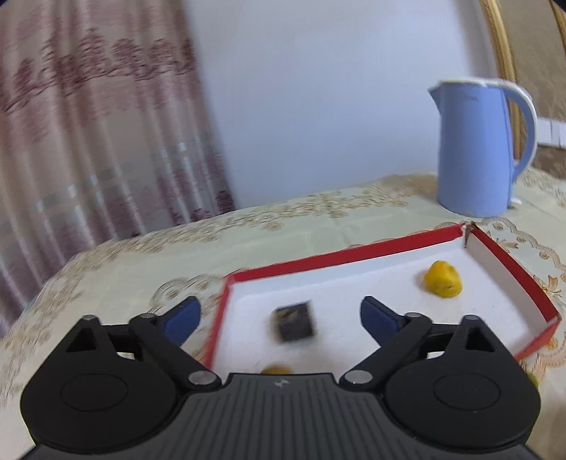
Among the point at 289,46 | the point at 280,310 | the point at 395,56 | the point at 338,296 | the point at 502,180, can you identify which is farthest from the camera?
the point at 289,46

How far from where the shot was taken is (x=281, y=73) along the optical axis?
101.5cm

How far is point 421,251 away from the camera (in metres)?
0.301

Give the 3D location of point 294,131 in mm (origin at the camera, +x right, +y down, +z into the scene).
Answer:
(52, -439, 1127)

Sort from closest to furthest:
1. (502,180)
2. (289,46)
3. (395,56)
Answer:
(502,180), (395,56), (289,46)

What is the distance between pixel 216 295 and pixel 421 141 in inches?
41.65

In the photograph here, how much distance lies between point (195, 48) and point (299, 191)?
2.950 ft

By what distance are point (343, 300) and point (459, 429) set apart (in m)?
0.247

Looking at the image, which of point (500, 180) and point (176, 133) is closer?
point (500, 180)

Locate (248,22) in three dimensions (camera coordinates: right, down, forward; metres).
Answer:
(-0.151, -0.936, 0.924)

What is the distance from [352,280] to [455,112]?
0.325 meters

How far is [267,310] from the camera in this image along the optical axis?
289 mm

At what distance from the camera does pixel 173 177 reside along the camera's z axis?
109.1 centimetres

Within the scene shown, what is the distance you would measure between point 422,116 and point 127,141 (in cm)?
117.0

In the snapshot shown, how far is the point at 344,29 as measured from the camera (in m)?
0.838

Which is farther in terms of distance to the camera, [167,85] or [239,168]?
[239,168]

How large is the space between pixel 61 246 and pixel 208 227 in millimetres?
591

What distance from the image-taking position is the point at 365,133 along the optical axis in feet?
3.436

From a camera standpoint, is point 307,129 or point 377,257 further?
point 307,129

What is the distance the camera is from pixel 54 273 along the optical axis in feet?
2.016

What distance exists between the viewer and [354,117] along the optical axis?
102.9cm

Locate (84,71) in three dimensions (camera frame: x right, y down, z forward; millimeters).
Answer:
(-696, -564, 609)

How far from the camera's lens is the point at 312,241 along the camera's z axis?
41.6 centimetres
